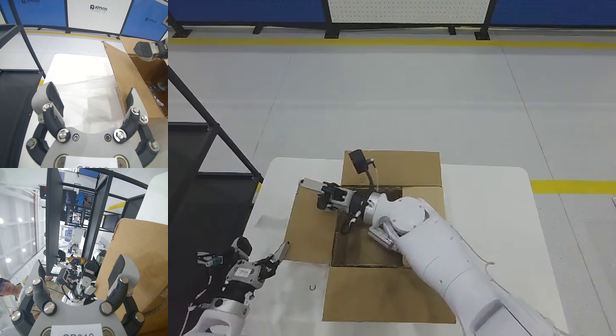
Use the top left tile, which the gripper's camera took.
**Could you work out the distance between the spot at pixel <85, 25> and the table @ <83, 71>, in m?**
It's about 2.102 m.

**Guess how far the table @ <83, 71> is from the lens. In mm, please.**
About 425 mm.

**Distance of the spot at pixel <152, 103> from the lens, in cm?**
The spot at pixel <152, 103> sits about 14.7 cm away.

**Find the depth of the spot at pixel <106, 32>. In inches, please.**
The camera is 80.9 in from the spot at pixel <106, 32>.

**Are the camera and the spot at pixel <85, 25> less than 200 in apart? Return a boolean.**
True

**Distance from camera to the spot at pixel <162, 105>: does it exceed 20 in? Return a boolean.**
False

